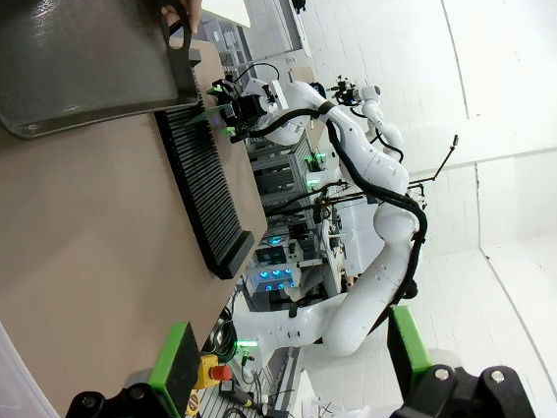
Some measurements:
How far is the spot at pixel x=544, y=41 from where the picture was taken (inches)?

Estimated at 128.3 inches.

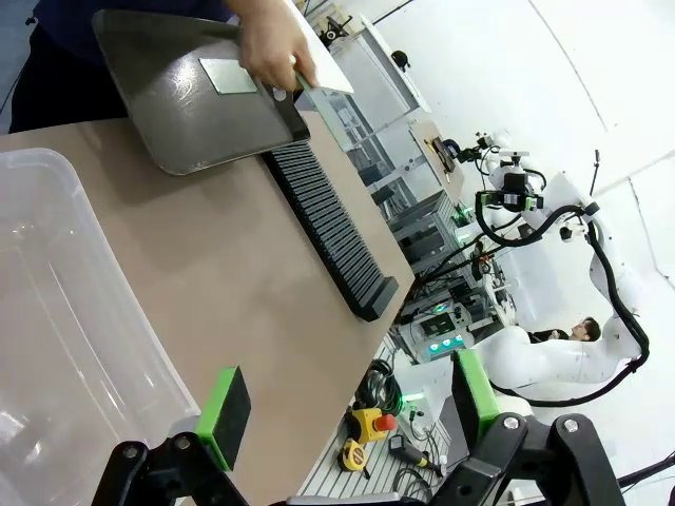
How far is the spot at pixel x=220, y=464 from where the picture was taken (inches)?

Estimated at 4.2 inches.

